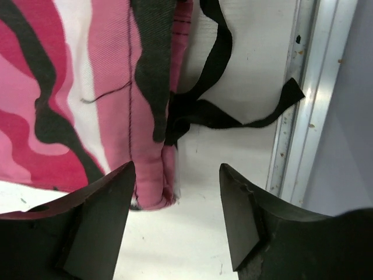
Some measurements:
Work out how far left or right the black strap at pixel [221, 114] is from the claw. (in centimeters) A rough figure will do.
3 cm to the right
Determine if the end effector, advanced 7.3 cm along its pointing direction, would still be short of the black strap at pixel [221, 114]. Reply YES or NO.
NO
